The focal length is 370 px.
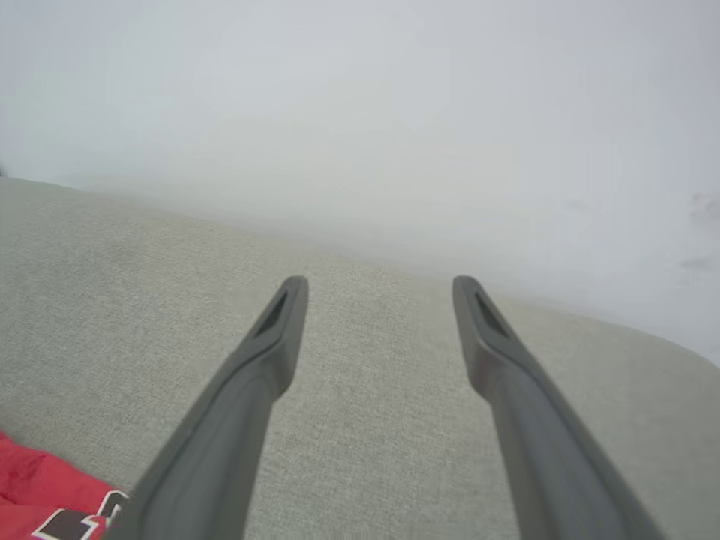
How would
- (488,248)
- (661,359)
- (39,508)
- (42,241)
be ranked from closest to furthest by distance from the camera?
(39,508)
(661,359)
(42,241)
(488,248)

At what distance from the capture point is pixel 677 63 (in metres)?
0.392

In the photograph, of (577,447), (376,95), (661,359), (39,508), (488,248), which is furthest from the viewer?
(488,248)

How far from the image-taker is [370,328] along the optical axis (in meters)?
0.362

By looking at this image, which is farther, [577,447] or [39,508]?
[39,508]

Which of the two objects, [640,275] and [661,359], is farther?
[640,275]

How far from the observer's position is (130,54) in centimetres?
59.2

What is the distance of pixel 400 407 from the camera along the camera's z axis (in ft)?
0.965

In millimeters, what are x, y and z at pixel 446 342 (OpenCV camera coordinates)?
(85, 71, 360)

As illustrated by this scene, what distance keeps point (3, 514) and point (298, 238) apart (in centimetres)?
54.0

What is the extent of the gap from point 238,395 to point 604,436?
1.095 ft

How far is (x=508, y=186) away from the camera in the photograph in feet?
1.740

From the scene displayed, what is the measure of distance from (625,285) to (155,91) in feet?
2.726

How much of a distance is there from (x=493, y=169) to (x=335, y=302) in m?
0.314

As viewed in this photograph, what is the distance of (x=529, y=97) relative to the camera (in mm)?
460

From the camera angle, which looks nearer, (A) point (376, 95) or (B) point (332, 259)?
(B) point (332, 259)

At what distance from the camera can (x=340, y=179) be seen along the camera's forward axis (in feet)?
1.977

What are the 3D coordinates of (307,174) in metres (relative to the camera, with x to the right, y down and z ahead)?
(-0.088, -0.160, 0.617)

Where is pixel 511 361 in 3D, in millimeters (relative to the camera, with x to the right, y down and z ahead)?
(33, 20, 77)

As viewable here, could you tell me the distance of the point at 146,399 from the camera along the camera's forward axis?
27.8cm

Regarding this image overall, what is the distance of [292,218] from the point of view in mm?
675

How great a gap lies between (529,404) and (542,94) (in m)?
0.500

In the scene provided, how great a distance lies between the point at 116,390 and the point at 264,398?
0.891 feet
